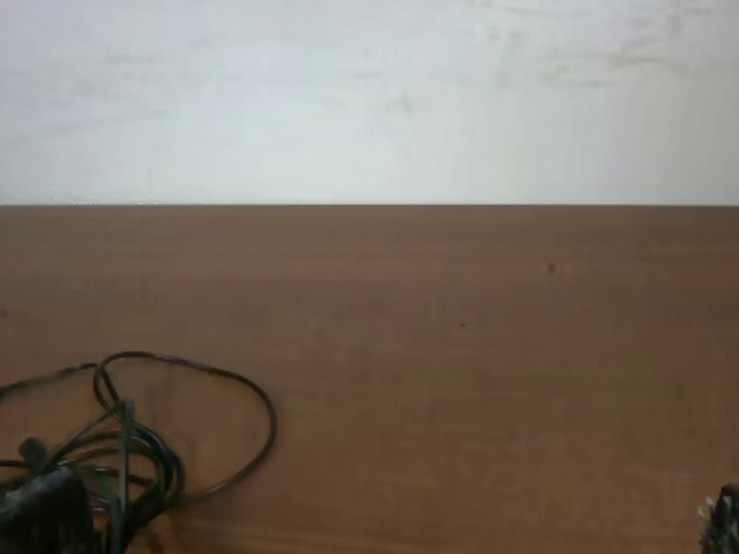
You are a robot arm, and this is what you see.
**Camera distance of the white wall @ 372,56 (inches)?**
about 22.6 inches

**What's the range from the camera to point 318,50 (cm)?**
about 58.0 centimetres

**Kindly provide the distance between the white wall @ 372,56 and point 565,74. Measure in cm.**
about 17.1 centimetres

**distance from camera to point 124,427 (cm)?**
about 36.7 centimetres

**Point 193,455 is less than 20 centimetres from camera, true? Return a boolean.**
false

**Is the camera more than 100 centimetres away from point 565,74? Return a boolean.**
false

